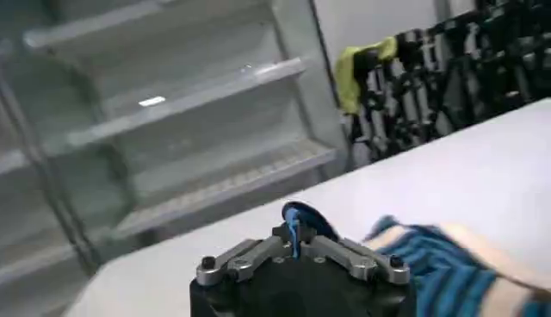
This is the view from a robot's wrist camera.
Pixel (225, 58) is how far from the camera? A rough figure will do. 53 in
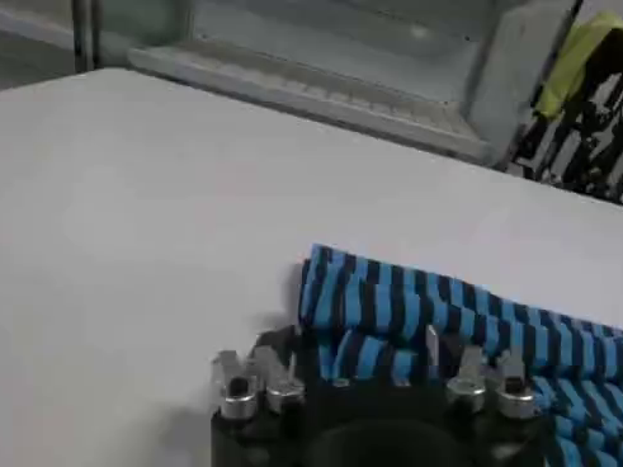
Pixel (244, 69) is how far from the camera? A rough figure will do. 44 in
